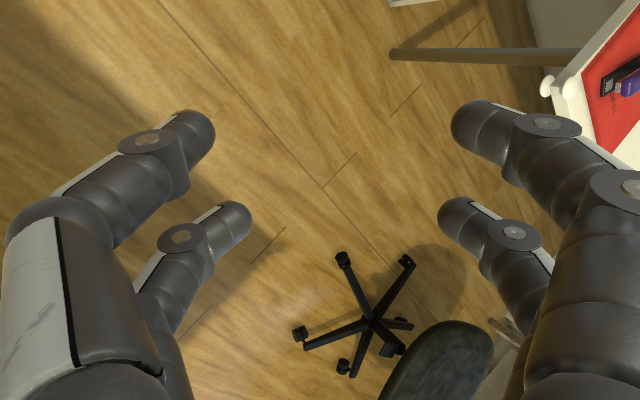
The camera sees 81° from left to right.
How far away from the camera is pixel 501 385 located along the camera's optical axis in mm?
2100

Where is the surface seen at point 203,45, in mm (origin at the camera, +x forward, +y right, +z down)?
(1020, -314, -417)

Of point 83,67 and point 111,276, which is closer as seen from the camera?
point 111,276

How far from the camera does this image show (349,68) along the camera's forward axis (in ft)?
4.12

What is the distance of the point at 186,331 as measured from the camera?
128.2 cm

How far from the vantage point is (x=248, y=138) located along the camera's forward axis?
3.826 feet

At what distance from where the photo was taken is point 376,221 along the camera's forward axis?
1544mm

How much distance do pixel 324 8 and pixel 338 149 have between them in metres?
0.45

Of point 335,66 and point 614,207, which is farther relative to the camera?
point 335,66

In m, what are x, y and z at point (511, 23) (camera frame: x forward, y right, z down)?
(1.548, 0.784, -0.723)

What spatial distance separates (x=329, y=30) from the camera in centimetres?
117.9

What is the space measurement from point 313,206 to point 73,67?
80.7cm

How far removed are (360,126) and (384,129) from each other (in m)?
0.11

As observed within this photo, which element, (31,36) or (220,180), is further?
(220,180)

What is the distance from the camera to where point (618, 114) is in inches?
28.89

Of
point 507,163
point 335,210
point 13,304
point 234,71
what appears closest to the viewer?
point 13,304

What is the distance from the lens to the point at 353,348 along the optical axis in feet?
5.69

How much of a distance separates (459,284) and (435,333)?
92.8 centimetres

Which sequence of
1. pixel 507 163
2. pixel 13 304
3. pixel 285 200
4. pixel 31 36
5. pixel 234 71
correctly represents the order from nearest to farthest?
1. pixel 13 304
2. pixel 507 163
3. pixel 31 36
4. pixel 234 71
5. pixel 285 200

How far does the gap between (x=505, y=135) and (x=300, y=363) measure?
1.66 m

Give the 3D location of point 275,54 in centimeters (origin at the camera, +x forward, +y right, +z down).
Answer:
(112.2, -13.2, -43.2)

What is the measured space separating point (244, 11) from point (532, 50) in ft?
2.44

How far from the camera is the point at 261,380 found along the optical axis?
1523 mm
